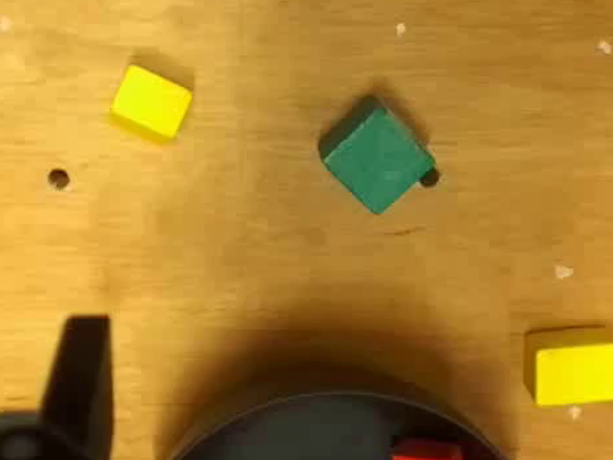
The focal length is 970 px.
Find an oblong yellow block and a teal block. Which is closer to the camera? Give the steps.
Oblong yellow block: at (576, 376), depth ≈ 42.5 cm
Teal block: at (377, 156), depth ≈ 38.5 cm
Compare the depths: 38.5 < 42.5
Closer to the camera: teal block
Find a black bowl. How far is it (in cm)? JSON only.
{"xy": [270, 458], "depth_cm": 46.5}
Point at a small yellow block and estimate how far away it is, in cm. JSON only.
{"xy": [152, 104], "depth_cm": 38.6}
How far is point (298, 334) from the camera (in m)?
0.443
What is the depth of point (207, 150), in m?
0.413
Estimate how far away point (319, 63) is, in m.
0.398
